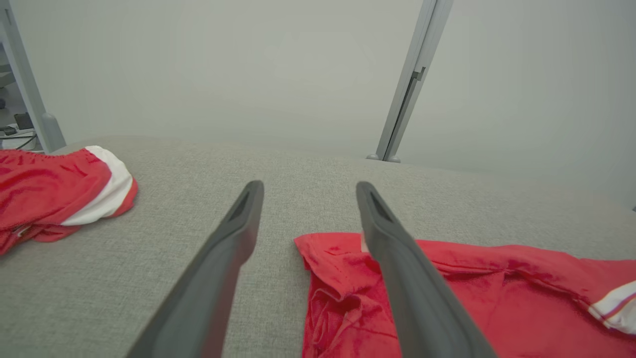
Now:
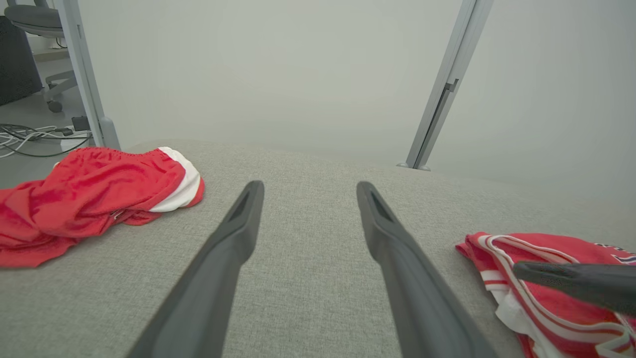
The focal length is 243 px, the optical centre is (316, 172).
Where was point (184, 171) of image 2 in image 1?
[109, 174]
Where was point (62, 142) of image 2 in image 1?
[4, 142]
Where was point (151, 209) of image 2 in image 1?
[64, 221]
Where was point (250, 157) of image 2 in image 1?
[200, 154]
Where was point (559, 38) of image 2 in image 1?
[523, 24]
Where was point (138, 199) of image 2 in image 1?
[48, 210]
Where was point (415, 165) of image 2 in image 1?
[385, 157]
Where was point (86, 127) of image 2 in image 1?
[31, 125]
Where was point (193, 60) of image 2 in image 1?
[141, 47]
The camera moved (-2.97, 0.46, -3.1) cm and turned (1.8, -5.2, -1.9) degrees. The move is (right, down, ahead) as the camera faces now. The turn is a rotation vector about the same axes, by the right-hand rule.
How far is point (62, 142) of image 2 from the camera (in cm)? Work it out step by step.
In image 1: (4, 142)
Lens distortion: too large to triangulate
Estimated depth ≈ 105.2 cm
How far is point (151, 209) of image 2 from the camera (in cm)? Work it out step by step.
In image 1: (64, 221)
Lens distortion: too large to triangulate
Estimated depth ≈ 24.6 cm
